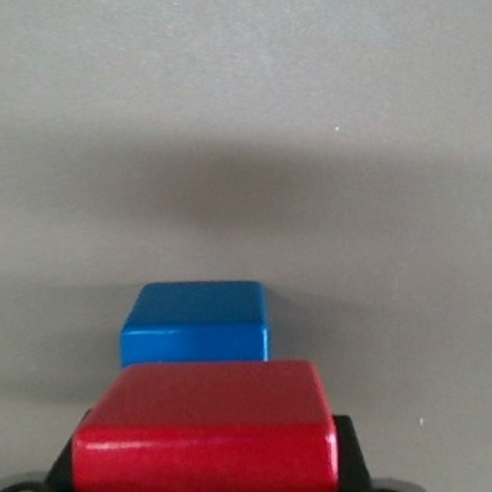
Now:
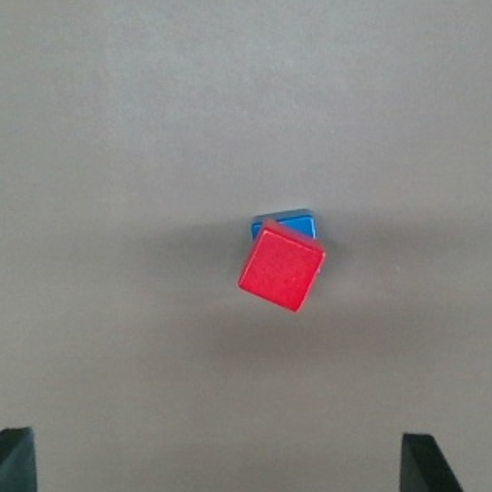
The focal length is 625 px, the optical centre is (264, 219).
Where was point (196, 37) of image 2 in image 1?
out of view
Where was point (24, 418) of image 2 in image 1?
out of view
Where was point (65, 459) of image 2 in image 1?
out of view
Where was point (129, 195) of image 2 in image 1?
out of view
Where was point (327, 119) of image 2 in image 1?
[327, 105]
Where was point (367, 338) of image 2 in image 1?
out of view
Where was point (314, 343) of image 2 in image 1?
out of view
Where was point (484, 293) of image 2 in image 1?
out of view
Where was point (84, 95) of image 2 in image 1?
out of view
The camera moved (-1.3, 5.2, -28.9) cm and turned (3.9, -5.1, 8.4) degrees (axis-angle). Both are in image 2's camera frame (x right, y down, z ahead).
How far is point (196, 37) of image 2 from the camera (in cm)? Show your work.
In image 1: out of view, so can't triangulate
Estimated depth ≈ 52.1 cm
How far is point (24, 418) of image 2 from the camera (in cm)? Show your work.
In image 1: out of view, so can't triangulate
Estimated depth ≈ 57.4 cm
